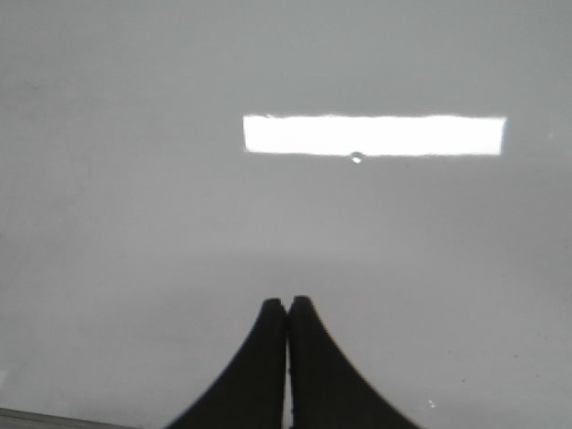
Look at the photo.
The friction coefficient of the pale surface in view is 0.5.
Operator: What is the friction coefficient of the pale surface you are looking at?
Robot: The pale surface's friction coefficient is 0.5.
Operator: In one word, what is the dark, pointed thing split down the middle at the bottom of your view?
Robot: Gripper
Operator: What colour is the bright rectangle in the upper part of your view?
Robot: The bright rectangle is white.
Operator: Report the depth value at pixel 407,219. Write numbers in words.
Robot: Eight inches.
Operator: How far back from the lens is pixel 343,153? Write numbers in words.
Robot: Eight inches.
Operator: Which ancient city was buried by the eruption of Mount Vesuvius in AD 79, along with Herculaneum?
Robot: Pompeii was buried by that eruption.
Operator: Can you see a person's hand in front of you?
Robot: No, there isn't one.
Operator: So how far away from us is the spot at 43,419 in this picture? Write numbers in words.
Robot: Seven inches.
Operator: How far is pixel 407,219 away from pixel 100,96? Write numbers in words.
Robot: Seven inches.
